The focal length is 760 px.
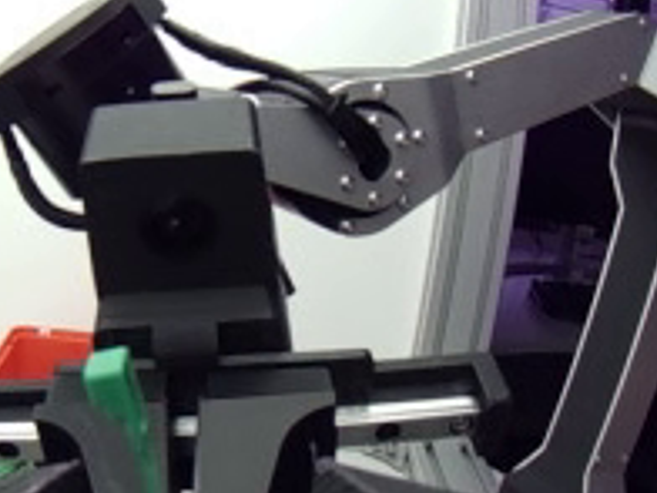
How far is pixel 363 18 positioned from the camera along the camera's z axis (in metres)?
0.765

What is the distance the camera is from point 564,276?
1965 mm

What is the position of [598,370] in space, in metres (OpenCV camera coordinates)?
(0.155, 0.068, 0.409)

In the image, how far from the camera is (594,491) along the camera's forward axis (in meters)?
0.397

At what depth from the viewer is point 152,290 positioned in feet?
0.752

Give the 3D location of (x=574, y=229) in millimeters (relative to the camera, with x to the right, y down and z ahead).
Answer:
(664, -48, 1967)

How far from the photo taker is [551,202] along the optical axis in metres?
1.959

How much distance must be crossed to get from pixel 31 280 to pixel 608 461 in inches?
25.23

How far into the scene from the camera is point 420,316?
2.699ft

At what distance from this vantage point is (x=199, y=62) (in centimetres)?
75.8

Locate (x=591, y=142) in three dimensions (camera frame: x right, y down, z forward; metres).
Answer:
(0.696, -0.271, 1.904)

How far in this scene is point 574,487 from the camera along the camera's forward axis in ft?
1.311

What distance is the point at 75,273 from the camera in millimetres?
805
